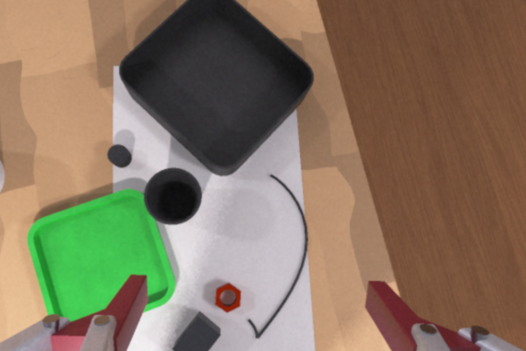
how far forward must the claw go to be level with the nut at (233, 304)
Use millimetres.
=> 283 mm.
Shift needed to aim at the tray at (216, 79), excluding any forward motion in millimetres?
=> Left 37 mm, then up 92 mm.
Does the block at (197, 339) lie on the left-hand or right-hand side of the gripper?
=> Left.
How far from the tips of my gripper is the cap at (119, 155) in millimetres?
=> 387 mm.
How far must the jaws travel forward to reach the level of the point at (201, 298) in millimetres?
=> 298 mm.
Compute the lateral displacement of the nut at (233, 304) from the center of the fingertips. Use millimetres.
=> Left 10 mm.
